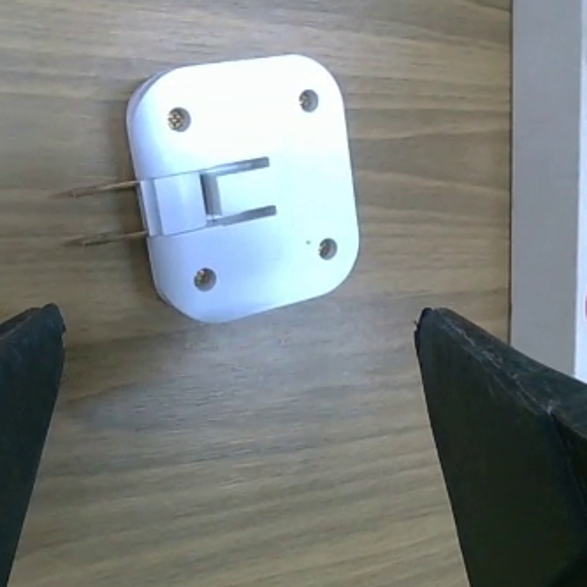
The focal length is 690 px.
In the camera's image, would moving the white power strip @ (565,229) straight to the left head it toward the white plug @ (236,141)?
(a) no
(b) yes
b
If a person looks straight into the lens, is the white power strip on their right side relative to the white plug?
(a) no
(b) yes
a
